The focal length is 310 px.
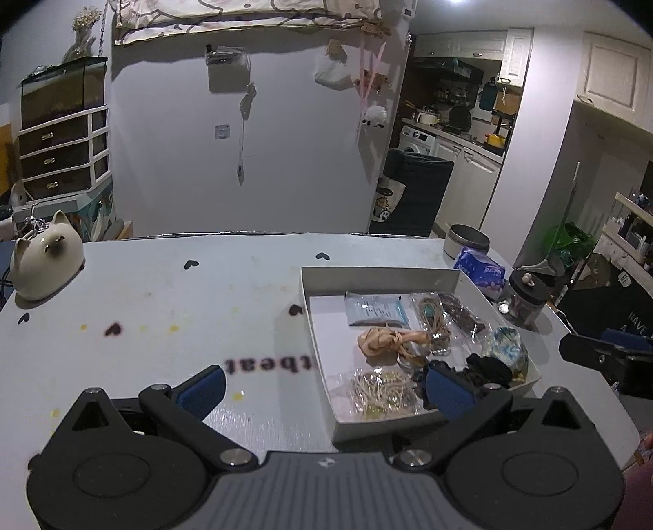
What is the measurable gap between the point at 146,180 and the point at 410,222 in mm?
1251

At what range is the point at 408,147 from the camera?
2739 mm

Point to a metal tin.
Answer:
[465, 243]

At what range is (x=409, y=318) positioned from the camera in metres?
0.494

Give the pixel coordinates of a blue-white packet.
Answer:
(376, 312)

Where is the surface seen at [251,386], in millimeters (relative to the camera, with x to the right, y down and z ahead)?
(-90, 111, 354)

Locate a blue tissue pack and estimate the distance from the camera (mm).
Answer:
(480, 271), 578 mm

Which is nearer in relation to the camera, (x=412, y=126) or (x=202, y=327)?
(x=202, y=327)

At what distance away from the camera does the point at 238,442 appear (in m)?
0.292

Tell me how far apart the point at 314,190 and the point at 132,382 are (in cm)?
107.6

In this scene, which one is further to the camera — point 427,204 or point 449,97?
point 449,97

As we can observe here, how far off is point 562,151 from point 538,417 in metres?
1.911

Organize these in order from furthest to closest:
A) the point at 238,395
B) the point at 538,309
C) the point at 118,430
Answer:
the point at 538,309
the point at 238,395
the point at 118,430

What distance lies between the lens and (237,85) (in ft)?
2.872

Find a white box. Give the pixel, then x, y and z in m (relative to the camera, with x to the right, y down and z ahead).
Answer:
[380,277], at (0.095, -0.031, 0.521)

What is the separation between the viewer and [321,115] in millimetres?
1021

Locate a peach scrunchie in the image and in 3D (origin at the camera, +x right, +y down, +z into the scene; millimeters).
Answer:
[382, 341], at (75, 60, 393)

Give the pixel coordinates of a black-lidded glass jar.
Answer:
(527, 296)

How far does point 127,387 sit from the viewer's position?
310 millimetres

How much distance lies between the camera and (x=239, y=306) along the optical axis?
1.510 feet

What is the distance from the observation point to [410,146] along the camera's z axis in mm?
2702

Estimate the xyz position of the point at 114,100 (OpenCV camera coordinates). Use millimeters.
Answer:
(-792, -735, 755)

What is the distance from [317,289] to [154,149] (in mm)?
960
